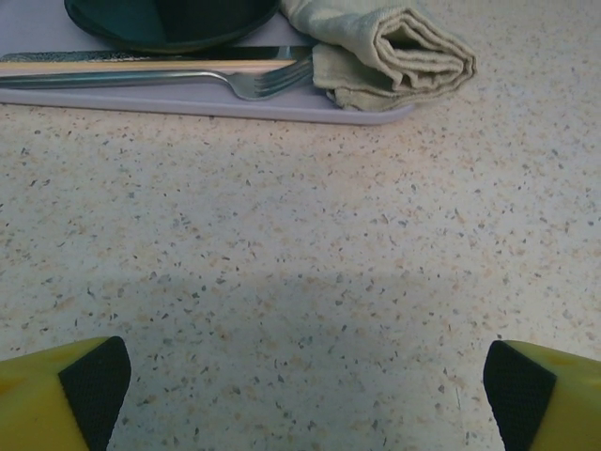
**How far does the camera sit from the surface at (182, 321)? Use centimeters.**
Its depth is about 15.3 cm.

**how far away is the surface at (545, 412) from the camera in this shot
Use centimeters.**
7.8 cm from the camera.

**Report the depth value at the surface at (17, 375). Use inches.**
Close to 2.8 in.

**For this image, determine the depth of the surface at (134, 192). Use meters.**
Depth: 0.189 m.

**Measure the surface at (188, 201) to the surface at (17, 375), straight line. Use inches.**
Close to 4.9 in.

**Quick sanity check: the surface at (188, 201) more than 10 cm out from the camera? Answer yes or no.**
Yes.

